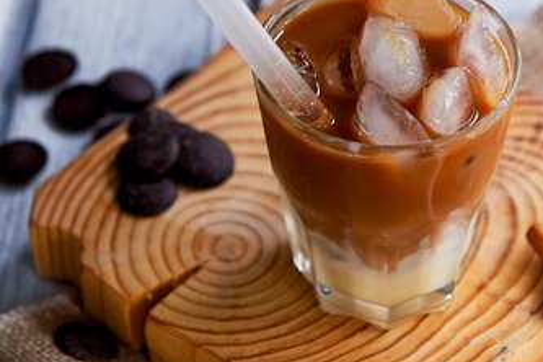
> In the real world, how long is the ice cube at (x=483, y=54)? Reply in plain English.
That's around 3.0 centimeters.
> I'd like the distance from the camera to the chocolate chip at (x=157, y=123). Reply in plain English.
72.8 centimeters or so.
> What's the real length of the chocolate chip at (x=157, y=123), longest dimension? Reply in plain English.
I'd put the chocolate chip at (x=157, y=123) at 2.2 centimeters.
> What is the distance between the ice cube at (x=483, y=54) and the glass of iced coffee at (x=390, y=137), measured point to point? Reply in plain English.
Best guess: 4.6 centimeters.
